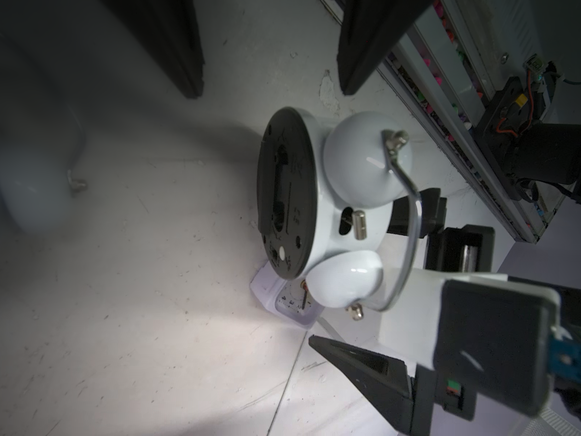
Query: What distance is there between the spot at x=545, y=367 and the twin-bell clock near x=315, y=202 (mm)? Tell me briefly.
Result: Somewhere around 82 mm.
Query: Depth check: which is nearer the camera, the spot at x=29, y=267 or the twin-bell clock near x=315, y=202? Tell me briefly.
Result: It's the twin-bell clock near x=315, y=202.
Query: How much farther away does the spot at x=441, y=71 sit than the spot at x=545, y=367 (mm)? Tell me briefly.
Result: That's about 170 mm.
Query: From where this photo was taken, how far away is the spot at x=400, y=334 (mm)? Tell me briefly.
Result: The camera is 95 mm from the spot at x=400, y=334.
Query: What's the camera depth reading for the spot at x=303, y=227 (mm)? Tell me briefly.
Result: Approximately 107 mm.
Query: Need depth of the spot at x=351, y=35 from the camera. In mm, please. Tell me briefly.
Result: It's roughly 78 mm from the lens.
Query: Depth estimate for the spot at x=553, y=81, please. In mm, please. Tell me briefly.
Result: Roughly 359 mm.
